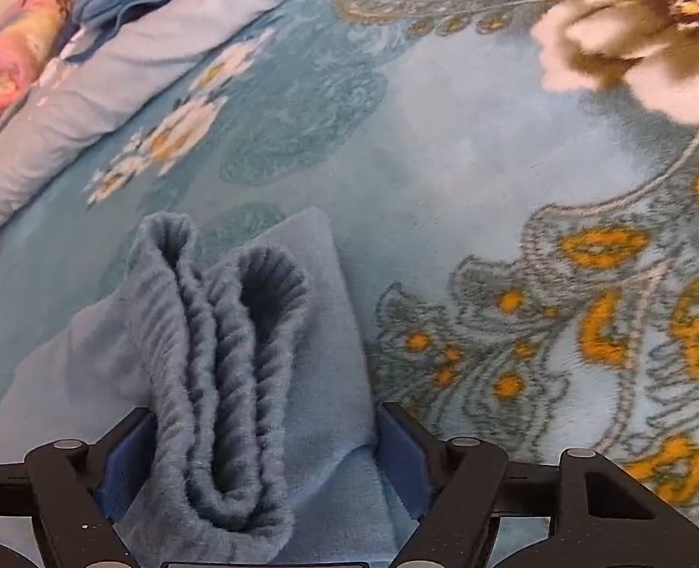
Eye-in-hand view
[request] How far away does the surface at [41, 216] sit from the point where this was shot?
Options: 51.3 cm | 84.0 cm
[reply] 51.3 cm
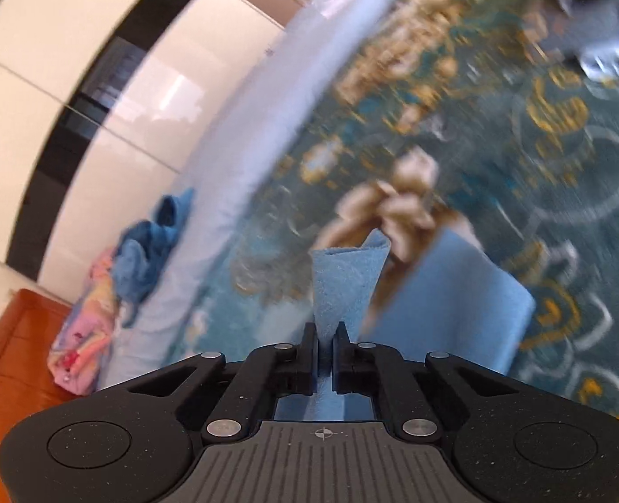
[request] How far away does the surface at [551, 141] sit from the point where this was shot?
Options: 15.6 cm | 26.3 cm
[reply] 15.6 cm
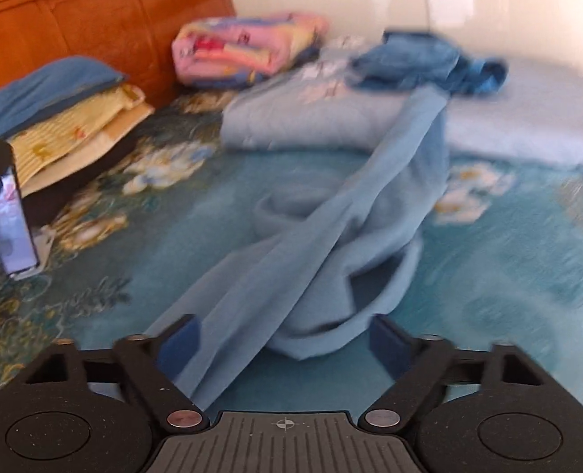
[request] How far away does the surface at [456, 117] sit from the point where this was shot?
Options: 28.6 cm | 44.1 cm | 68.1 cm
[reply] 44.1 cm
